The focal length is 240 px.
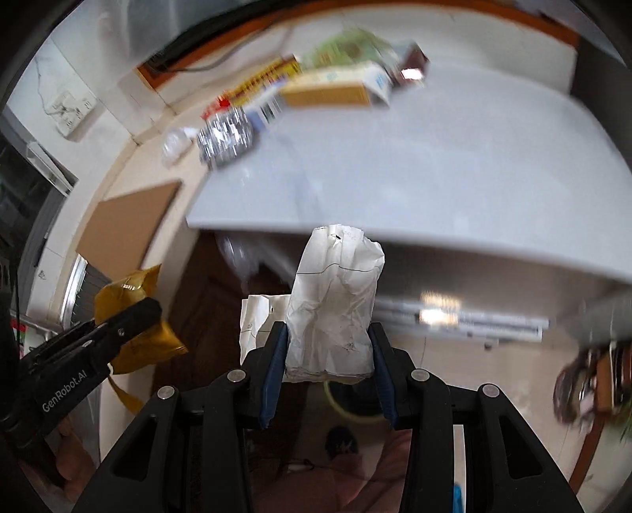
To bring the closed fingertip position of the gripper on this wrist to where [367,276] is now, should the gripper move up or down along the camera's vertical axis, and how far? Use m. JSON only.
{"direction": "up", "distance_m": 0.035}

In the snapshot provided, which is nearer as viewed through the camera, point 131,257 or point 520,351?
point 131,257

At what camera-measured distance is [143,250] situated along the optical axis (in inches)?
9.16

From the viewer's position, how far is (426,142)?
18.6 cm

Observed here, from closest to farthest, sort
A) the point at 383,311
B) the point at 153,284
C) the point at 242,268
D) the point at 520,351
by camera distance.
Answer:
the point at 153,284 → the point at 242,268 → the point at 383,311 → the point at 520,351

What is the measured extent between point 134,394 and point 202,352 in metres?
0.149

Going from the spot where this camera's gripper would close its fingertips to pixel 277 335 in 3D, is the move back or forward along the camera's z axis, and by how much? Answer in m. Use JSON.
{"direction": "back", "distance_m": 0.027}

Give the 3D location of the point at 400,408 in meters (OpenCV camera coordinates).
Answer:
(0.024, 0.042, 0.066)

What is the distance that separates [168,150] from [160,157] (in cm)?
6.4

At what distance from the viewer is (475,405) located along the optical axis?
2.47 inches

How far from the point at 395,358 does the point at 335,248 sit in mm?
54

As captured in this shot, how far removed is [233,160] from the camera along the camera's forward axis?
0.249 meters

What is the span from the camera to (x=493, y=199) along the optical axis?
0.150m

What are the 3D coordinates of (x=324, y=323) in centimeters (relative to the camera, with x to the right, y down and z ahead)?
(0.0, 2.1, 10.2)

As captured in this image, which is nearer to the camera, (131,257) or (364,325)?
(364,325)

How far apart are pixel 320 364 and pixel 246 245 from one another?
10.56 inches

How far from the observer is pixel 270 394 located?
7.6 cm

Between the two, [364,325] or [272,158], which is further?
[272,158]

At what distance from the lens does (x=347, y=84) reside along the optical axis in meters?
0.212

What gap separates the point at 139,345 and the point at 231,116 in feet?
0.821

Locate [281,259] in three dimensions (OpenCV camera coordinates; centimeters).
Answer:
(-6.8, -2.2, 38.8)

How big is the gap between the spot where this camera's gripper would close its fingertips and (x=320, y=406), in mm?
830

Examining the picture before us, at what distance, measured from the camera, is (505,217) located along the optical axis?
0.142 m

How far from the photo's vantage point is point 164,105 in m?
0.472

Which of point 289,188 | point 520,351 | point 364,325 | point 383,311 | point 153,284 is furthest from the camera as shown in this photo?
point 520,351

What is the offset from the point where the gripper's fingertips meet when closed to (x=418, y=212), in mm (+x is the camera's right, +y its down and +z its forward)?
(66, -80, 34)

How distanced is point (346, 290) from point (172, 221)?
0.815ft
